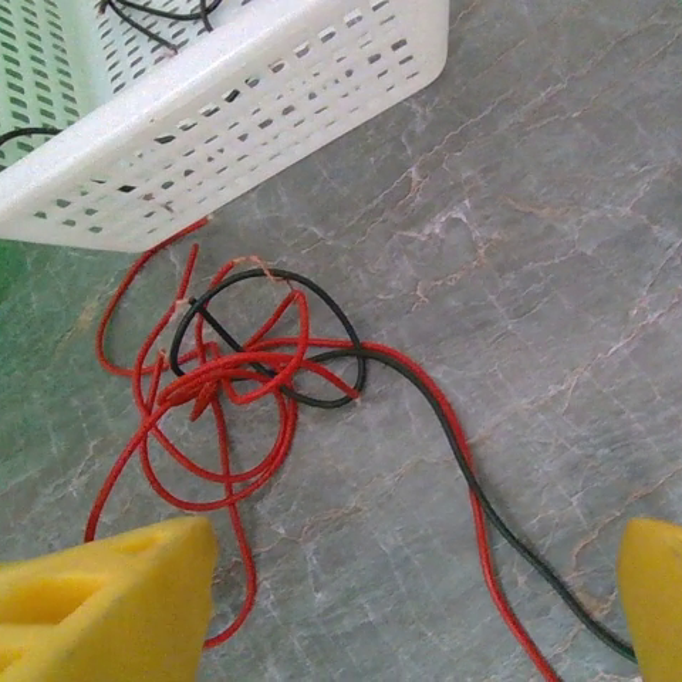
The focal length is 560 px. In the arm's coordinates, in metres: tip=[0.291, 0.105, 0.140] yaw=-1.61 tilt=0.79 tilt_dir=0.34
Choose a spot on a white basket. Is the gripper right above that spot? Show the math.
White basket: at (240, 128)
Going straight down, the gripper lands at: (535, 513)
Gap right in the image ~ -0.097 m
Gap up in the image ~ 0.145 m
Image right, in the arm's axes = (cos(yaw), sin(yaw)) = (cos(-1.61), sin(-1.61)) = (-0.039, -0.999)
Image up, in the arm's axes = (-sin(yaw), cos(yaw)) = (0.999, -0.039)
Move = gap right * image right + gap up * image up = -0.097 * (-0.039, -0.999) + 0.145 * (0.999, -0.039) = (0.149, 0.091) m
New position = tip + move = (0.291, 0.105) + (0.149, 0.091) = (0.440, 0.196) m
Length of the move = sqrt(0.149**2 + 0.091**2) = 0.175 m
Lined up (within 0.02 m)? 0.175 >= 0.02, so no
